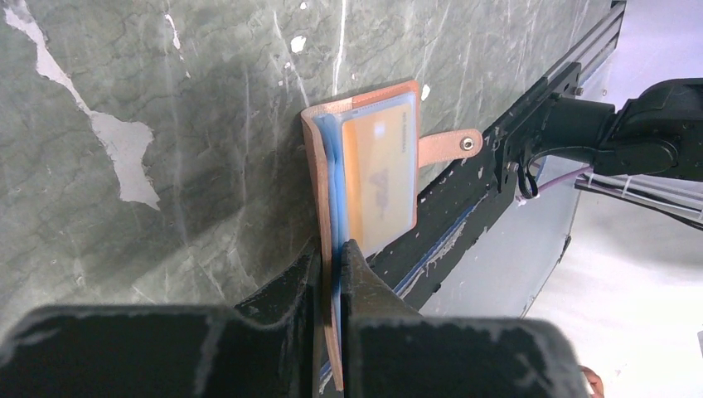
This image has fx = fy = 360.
Query: What is the depth value of the point at (516, 94)?
A: 34.2 centimeters B: 53.0 centimeters
Result: A
Query: From the camera's point of view, is the point at (278, 89) or the point at (53, 59) farther away?
A: the point at (53, 59) B: the point at (278, 89)
Result: B
Query: Where along the depth axis is the point at (331, 220), counting from the camera?
A: 13.4 centimeters B: 2.9 centimeters C: 6.2 centimeters D: 28.9 centimeters
Result: A
Query: Depth-wise, which is further back, the point at (448, 269) or the point at (200, 136)?
A: the point at (200, 136) B: the point at (448, 269)
Result: B
Query: I want to know how far the point at (636, 342) is from the camera.
A: 79.2 centimeters B: 145.1 centimeters C: 23.6 centimeters D: 43.2 centimeters
Result: A
Query: Could you work out the distance between the point at (448, 269) and the point at (278, 89)?
A: 18.1 centimeters B: 25.9 centimeters
Result: B
